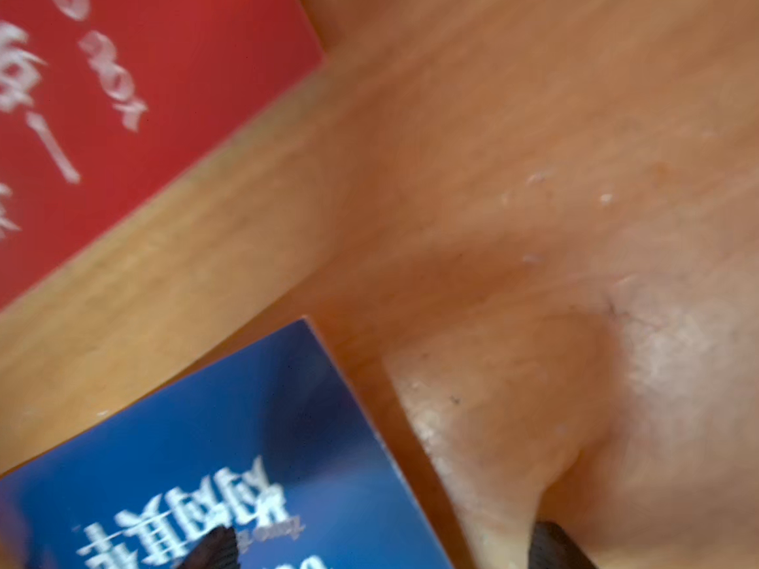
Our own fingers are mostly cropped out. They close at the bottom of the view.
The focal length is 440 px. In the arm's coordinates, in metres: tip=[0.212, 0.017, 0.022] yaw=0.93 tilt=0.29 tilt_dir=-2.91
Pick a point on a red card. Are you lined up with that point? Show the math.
Red card: pixel (14, 67)
Going straight down, the gripper lands at: (397, 518)
Error right in the picture ≈ -0.085 m
Error up in the picture ≈ 0.094 m
Picture right, in the arm's axes = (cos(yaw), sin(yaw)) = (cos(0.93), sin(0.93)) = (0.598, 0.802)
Picture up, in the arm's axes = (-sin(yaw), cos(yaw)) = (-0.802, 0.598)
Move = error right * picture right + error up * picture up = -0.085 * (0.598, 0.802) + 0.094 * (-0.802, 0.598) = (-0.126, -0.012) m
New position = tip + move = (0.212, 0.017) + (-0.126, -0.012) = (0.086, 0.005) m
Length of the move = sqrt((-0.126)^2 + (-0.012)^2) = 0.127 m
Lined up (within 0.02 m)? 0.127 >= 0.02, so no
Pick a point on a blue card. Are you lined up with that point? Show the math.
Blue card: pixel (249, 448)
Going straight down, the gripper lands at: (397, 518)
Error right in the picture ≈ -0.038 m
Error up in the picture ≈ 0.012 m
Picture right, in the arm's axes = (cos(yaw), sin(yaw)) = (cos(0.93), sin(0.93)) = (0.598, 0.802)
Picture up, in the arm's axes = (-sin(yaw), cos(yaw)) = (-0.802, 0.598)
Move = error right * picture right + error up * picture up = -0.038 * (0.598, 0.802) + 0.012 * (-0.802, 0.598) = (-0.032, -0.023) m
New position = tip + move = (0.212, 0.017) + (-0.032, -0.023) = (0.180, -0.006) m
Length of the move = sqrt((-0.032)^2 + (-0.023)^2) = 0.039 m
Lined up (within 0.02 m)? 0.039 >= 0.02, so no
